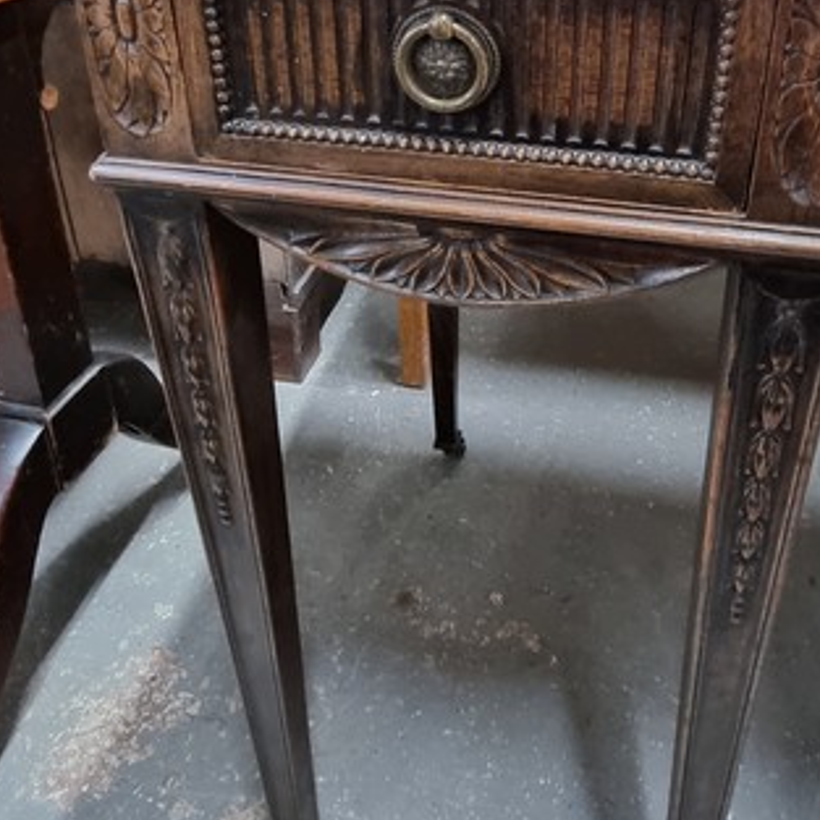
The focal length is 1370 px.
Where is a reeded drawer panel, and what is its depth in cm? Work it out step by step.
Pixel: (465, 30)
Endpoints: (182, 19), (758, 66)
Size in pixels = sqrt((758 - 182)^2 + (66 - 19)^2) = 578 px
Real size: about 35.4 cm
Distance from the camera = focal length * real size / size in pixels = 1370 * 35.4 / 578 = 83.9 cm
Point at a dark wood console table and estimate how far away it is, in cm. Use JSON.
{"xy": [575, 121], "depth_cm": 85.3}
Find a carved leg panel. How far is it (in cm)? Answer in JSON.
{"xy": [742, 567], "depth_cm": 99.6}
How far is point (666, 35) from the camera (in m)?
0.815
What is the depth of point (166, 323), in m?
1.008
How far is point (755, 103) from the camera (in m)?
0.816
